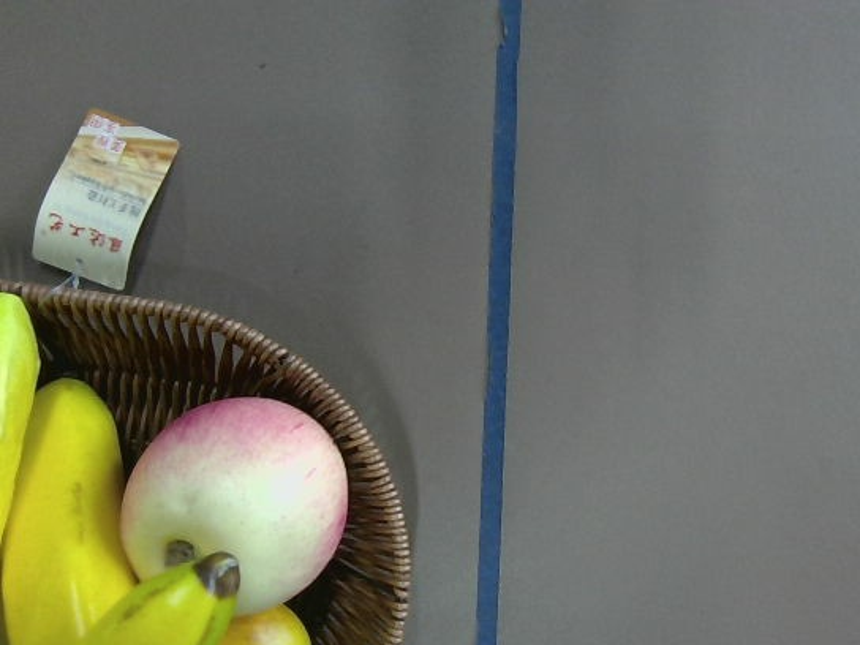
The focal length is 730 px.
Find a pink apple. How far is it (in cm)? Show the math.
Location: (244, 478)
Opposite edges: (137, 462), (339, 537)
Span in pixels = √((339 − 137)² + (537 − 462)²) = 215 px
Actual span ≈ 7.8 cm
Distance = focal length × actual span / span in pixels = 730 × 7.8 / 215 = 26.5 cm
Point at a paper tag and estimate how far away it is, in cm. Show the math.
Location: (117, 162)
Opposite edges: (72, 272), (131, 122)
Span in pixels = √((131 − 72)² + (272 − 122)²) = 161 px
Actual span ≈ 7.1 cm
Distance = focal length × actual span / span in pixels = 730 × 7.1 / 161 = 32.2 cm
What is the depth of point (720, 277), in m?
0.339
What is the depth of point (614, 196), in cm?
33.4
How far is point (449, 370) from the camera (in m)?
0.338
